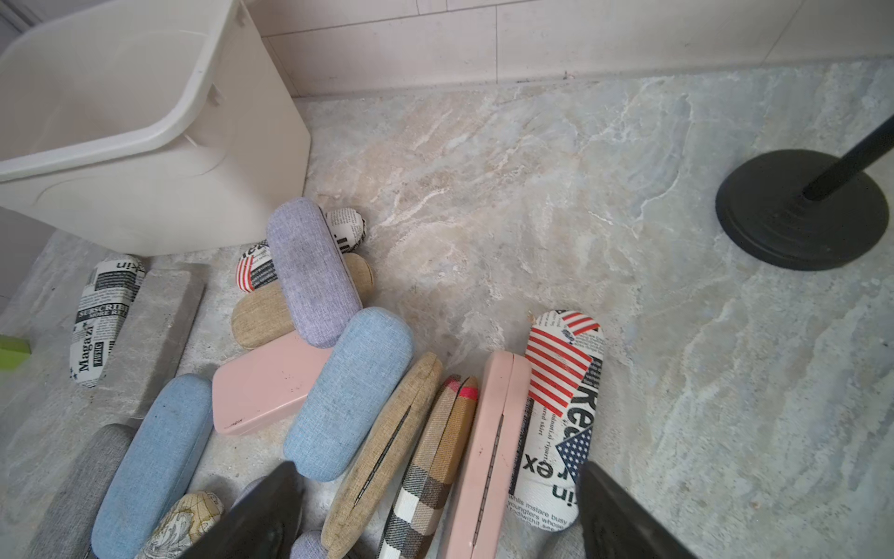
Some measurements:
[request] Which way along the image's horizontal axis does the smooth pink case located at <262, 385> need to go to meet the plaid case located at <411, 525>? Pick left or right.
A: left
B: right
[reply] B
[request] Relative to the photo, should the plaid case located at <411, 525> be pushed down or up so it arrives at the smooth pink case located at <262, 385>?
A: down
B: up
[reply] B
